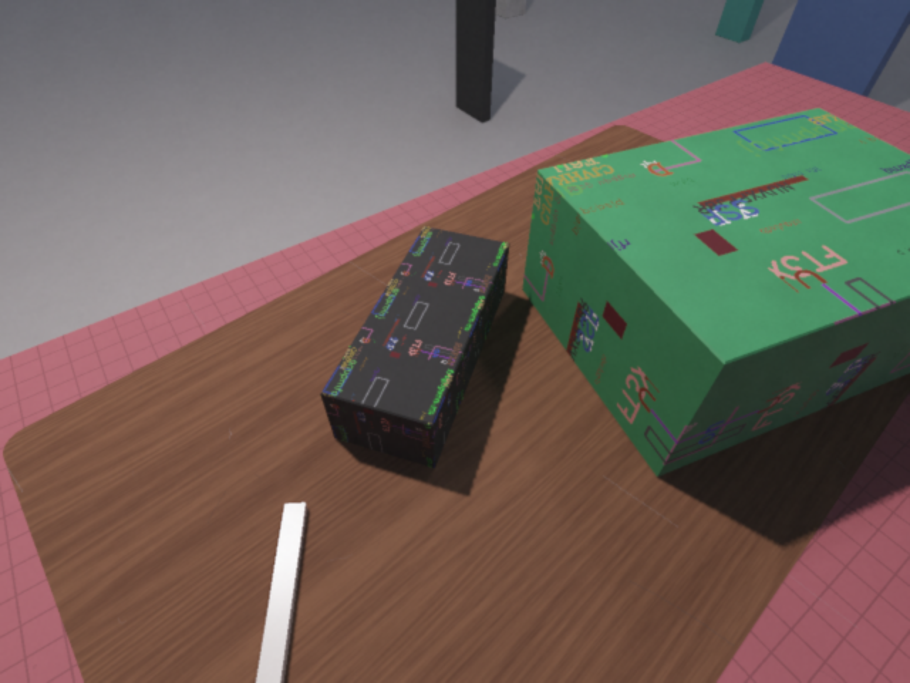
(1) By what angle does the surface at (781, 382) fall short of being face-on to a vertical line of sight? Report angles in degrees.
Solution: 90
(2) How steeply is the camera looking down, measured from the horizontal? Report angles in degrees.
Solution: 48
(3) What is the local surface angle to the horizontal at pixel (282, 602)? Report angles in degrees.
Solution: 1
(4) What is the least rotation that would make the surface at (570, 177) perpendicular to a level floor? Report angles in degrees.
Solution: 90
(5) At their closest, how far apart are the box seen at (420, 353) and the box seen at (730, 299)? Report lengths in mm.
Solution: 12
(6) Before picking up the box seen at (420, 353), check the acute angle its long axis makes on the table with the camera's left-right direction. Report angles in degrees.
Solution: 72
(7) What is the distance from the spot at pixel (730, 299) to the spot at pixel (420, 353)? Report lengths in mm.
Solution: 143
